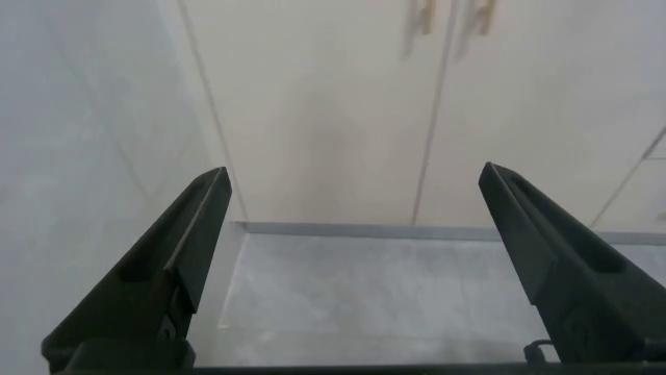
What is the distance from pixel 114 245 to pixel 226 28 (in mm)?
345

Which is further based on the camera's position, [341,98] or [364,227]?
[364,227]

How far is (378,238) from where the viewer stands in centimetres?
91.3

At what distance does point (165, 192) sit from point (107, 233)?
0.13 m

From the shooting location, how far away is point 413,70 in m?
0.54

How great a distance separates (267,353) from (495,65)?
688 millimetres

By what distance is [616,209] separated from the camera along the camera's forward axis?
0.74 m

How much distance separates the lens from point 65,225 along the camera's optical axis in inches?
14.27

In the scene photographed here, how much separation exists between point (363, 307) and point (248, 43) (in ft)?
1.94

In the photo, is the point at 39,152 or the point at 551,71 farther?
the point at 551,71

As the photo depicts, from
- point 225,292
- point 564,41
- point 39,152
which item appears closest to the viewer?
point 39,152

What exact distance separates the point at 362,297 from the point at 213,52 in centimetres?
59.3

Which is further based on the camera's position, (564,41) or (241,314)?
(241,314)

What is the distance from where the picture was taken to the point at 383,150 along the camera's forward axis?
0.65 metres

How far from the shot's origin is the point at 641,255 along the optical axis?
2.764ft

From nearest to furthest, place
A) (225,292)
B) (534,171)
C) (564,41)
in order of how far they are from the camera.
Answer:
1. (564,41)
2. (534,171)
3. (225,292)

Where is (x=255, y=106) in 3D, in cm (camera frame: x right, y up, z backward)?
(-13.0, 14.6, -59.7)

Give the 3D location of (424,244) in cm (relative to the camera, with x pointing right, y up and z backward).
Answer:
(25.2, -14.6, -89.6)

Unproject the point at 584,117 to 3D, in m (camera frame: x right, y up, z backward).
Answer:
(0.450, 0.126, -0.587)

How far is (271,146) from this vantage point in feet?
2.15

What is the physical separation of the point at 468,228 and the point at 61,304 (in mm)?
825

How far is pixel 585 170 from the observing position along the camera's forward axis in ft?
2.19

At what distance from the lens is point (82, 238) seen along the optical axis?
383 millimetres
